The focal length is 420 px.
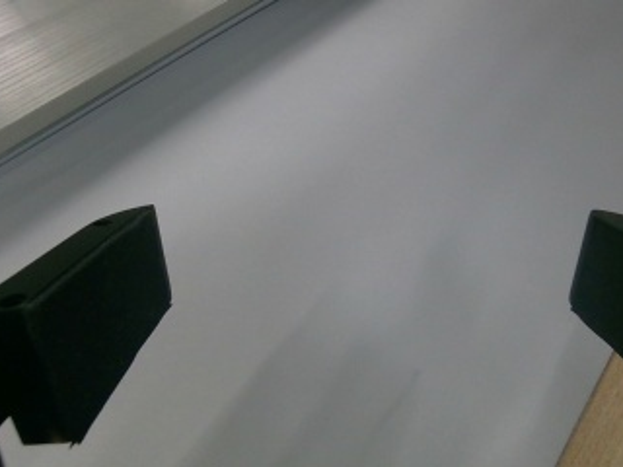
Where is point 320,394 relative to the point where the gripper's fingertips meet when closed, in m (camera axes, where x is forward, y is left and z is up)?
(0.018, 0.015, -0.043)

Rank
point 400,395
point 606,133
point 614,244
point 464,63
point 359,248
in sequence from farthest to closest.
point 464,63 → point 606,133 → point 359,248 → point 400,395 → point 614,244

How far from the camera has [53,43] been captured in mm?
221

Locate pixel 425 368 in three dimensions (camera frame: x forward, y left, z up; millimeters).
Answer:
(132, -36, -43)

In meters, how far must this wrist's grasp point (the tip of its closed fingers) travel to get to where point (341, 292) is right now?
0.041

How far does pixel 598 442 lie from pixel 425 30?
216 millimetres

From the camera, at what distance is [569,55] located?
21.7 cm

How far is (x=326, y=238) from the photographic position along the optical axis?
0.533ft

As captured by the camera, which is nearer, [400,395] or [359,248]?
[400,395]

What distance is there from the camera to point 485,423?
12.1 cm

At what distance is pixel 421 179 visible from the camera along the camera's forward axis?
176 millimetres

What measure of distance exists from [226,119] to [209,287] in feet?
0.293

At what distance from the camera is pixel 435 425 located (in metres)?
0.122

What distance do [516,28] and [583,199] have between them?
125 millimetres

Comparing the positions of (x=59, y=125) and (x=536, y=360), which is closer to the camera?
(x=536, y=360)

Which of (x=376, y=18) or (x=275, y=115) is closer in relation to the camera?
(x=275, y=115)

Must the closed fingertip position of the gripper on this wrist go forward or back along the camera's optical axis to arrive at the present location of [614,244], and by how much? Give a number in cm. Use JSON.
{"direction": "back", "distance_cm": 3.8}

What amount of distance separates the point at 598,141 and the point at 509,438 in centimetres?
14.0

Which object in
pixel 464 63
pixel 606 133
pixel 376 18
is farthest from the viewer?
pixel 376 18

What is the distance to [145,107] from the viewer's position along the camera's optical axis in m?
0.212

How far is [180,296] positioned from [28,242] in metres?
0.069

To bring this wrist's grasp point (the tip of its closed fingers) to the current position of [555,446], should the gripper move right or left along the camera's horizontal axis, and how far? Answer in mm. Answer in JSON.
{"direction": "right", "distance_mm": 52}

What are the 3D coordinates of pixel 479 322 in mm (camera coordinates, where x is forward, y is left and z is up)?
(139, -57, -30)

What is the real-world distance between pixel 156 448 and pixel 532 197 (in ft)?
0.529

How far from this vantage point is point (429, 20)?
0.795ft

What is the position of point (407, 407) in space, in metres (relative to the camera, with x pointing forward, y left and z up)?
(0.125, -0.029, -0.053)

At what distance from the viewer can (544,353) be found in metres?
0.131
